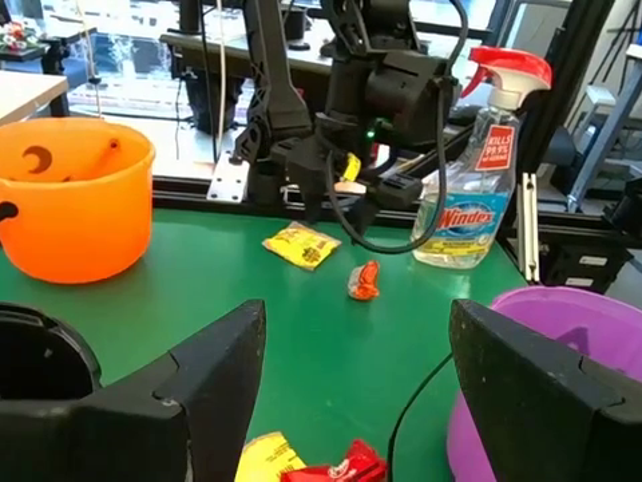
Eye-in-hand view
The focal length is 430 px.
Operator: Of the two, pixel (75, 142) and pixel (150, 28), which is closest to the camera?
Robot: pixel (75, 142)
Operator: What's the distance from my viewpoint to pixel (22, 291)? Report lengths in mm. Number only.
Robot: 430
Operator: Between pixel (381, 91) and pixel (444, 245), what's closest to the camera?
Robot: pixel (381, 91)
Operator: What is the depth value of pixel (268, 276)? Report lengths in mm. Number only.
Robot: 514
